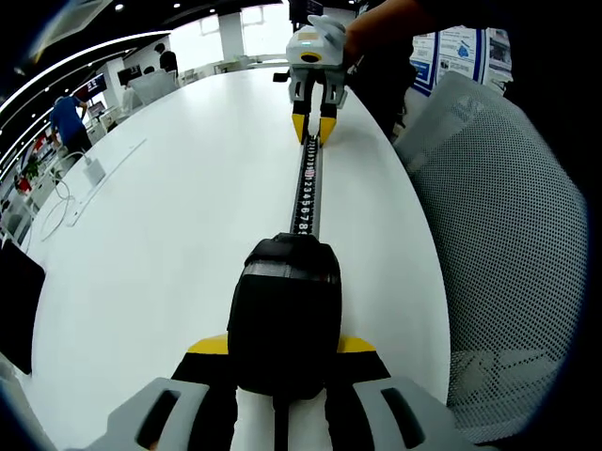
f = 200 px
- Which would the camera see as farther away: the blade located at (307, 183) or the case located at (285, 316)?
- the blade
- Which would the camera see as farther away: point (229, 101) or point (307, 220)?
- point (229, 101)
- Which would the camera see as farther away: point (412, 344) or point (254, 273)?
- point (412, 344)
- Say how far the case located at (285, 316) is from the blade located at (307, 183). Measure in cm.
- about 18.0 centimetres
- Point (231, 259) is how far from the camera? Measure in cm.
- about 17.4 centimetres
